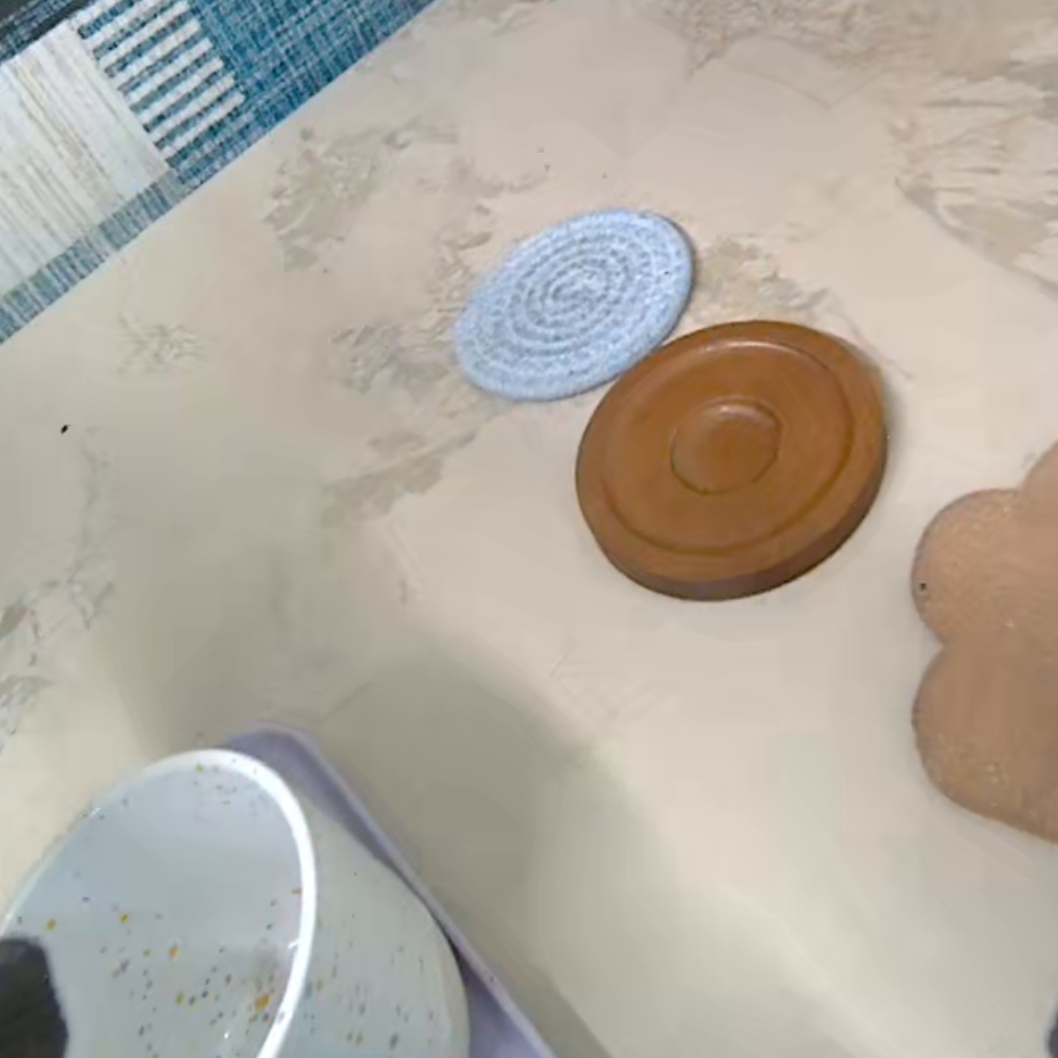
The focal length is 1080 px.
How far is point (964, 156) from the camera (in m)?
0.44
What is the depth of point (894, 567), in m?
0.34
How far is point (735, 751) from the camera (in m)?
0.32
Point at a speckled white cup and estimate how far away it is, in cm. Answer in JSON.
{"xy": [188, 874], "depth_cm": 28.3}
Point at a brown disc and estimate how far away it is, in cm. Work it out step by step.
Location: (729, 457)
Opposite edges: (576, 479), (885, 441)
Apparent size = √((885 - 576)² + (479 - 441)²) = 311 px
True size ≈ 10.8 cm
Depth = focal length × true size / apparent size = 1080 × 10.8 / 311 = 37.5 cm
